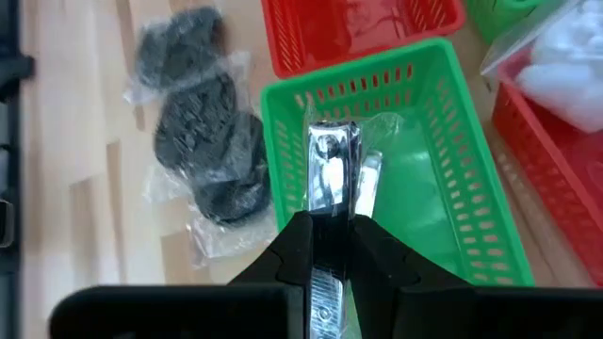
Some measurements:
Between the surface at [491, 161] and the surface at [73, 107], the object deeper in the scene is the surface at [73, 107].
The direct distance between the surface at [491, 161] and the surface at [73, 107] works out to 0.362 metres.
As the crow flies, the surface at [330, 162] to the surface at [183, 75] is 0.221 metres.
